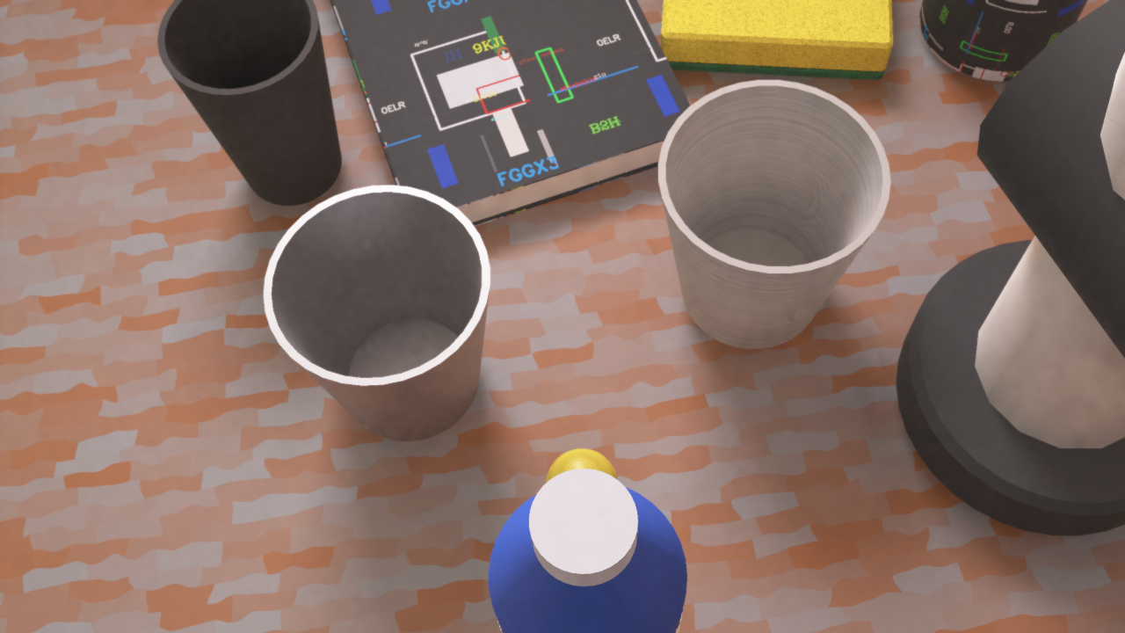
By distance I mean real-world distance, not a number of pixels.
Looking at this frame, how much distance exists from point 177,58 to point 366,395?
0.594 ft

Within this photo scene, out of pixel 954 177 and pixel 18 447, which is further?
pixel 954 177

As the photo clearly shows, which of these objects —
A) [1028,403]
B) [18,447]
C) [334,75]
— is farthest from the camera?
[334,75]

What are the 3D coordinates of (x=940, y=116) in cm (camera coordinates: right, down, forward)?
(18.8, -10.0, 61.8)

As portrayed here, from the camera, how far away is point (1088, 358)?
1.437 ft

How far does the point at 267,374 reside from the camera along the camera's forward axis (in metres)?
0.568

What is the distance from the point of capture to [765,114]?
52.6 cm

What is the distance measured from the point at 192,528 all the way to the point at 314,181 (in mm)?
172

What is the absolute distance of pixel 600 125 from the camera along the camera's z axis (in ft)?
1.959

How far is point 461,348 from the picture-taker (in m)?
0.473

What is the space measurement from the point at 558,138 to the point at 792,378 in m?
0.159

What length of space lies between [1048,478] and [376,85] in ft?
1.171

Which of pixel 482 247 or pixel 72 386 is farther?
pixel 72 386

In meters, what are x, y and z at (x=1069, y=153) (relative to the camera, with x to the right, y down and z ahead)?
(0.155, -0.050, 0.380)

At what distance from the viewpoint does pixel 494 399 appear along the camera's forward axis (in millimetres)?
558

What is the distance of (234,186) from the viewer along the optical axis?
615 mm

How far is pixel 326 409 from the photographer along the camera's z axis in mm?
559
